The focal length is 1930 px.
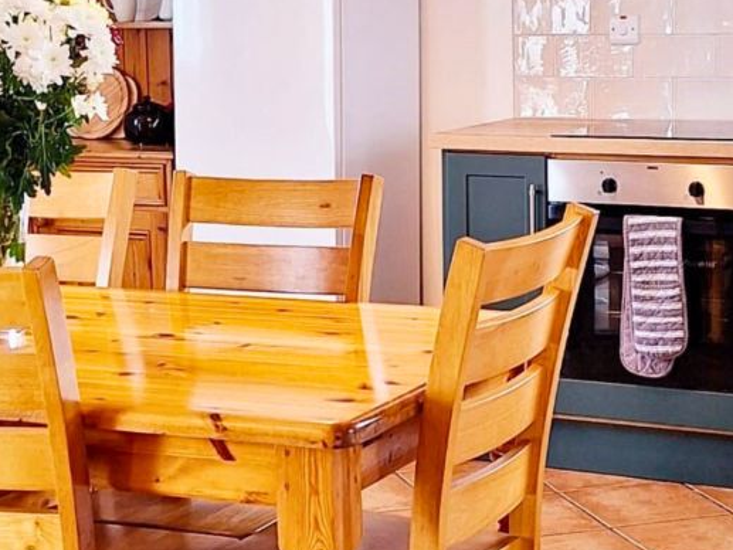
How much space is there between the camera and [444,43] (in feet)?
19.6

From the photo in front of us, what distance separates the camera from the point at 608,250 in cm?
513

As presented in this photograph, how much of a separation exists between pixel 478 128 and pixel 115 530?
2.51 meters

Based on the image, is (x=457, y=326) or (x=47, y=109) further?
(x=47, y=109)

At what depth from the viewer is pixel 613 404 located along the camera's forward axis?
516 cm

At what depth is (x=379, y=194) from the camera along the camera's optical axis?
355 centimetres

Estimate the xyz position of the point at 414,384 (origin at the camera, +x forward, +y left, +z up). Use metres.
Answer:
(2.81, -0.07, -0.16)

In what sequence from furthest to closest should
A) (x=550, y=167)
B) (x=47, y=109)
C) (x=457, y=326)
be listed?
(x=550, y=167), (x=47, y=109), (x=457, y=326)

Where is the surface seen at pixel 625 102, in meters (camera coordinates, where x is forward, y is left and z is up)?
(5.69, -0.76, 0.51)

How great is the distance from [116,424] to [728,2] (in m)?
3.28

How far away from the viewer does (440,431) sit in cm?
267

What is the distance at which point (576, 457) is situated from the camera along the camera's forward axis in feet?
17.4

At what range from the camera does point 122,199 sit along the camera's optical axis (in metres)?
3.85

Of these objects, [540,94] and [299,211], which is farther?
[540,94]

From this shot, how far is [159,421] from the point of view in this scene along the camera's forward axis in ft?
8.70

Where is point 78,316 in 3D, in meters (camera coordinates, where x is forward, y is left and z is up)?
(3.42, 0.51, -0.07)

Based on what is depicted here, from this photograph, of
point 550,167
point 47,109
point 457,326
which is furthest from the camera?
point 550,167

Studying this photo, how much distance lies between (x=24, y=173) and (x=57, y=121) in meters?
0.10

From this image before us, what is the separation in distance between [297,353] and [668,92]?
284 centimetres

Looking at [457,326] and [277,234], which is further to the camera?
[277,234]

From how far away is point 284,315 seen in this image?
3.34 meters

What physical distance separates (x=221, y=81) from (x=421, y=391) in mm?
3084

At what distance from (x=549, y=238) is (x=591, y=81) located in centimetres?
296
